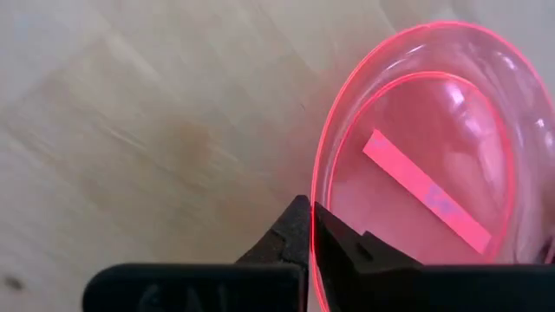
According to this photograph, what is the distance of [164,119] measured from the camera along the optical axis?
0.10m

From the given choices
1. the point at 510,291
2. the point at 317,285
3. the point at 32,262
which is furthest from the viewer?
the point at 317,285

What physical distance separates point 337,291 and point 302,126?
0.06m

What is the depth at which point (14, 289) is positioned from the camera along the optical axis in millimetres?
88

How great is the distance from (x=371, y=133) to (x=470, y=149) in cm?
6.2

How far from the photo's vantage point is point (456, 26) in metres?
0.14

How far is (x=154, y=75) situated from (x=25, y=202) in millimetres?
57

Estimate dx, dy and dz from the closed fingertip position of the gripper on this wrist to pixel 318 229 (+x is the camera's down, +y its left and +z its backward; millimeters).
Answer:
(4, -2, 22)

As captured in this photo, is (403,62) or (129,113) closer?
(129,113)

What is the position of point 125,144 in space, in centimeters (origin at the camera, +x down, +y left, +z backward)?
(-0.4, 5.2, -9.5)

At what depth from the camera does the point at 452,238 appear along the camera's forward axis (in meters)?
0.15

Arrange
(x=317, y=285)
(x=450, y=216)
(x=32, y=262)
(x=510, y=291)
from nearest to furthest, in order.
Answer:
(x=510, y=291) < (x=32, y=262) < (x=317, y=285) < (x=450, y=216)

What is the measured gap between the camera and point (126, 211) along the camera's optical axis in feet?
0.32

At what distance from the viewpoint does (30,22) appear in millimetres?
85

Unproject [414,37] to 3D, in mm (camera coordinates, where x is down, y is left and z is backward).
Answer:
(-55, -63, -129)

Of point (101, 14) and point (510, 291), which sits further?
point (101, 14)

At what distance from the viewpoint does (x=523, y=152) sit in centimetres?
16.0

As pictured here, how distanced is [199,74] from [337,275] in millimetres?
80

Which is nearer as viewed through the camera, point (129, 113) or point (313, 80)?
point (129, 113)

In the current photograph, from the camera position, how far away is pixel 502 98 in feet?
0.49

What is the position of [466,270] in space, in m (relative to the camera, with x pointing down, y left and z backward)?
(0.014, -0.024, -0.035)

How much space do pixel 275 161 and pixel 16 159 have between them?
0.276 ft

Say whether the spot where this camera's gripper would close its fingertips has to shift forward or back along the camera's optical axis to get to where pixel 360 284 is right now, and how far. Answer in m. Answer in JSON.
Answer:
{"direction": "back", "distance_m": 0.053}

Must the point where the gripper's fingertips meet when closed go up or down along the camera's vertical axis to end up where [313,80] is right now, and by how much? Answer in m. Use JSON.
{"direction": "up", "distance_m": 0.050}

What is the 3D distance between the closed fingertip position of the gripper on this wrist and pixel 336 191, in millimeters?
21

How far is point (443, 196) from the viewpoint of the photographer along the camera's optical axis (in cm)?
14.3

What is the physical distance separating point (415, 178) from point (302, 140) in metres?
0.06
